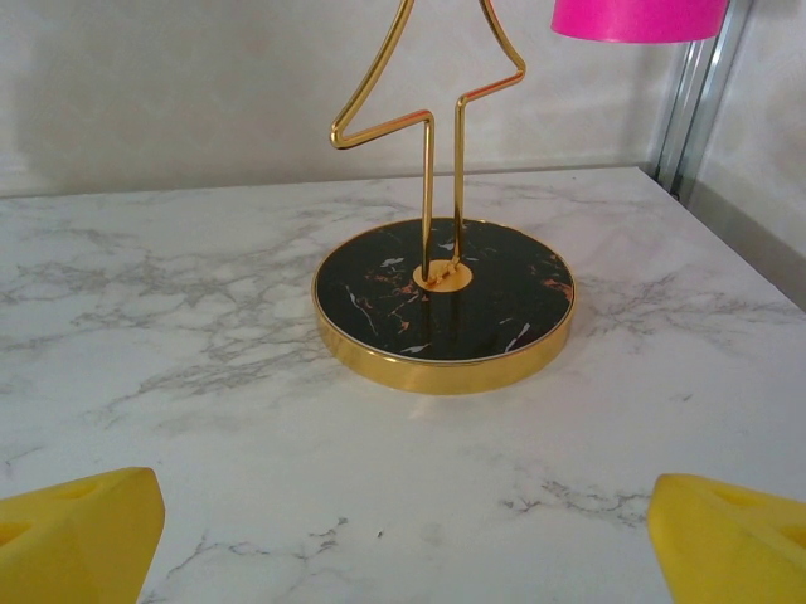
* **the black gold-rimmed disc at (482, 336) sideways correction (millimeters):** right: 39
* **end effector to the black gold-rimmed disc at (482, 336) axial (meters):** 0.154
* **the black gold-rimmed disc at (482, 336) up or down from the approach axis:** down
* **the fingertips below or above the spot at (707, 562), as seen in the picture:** above
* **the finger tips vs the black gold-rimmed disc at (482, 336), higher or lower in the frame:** lower
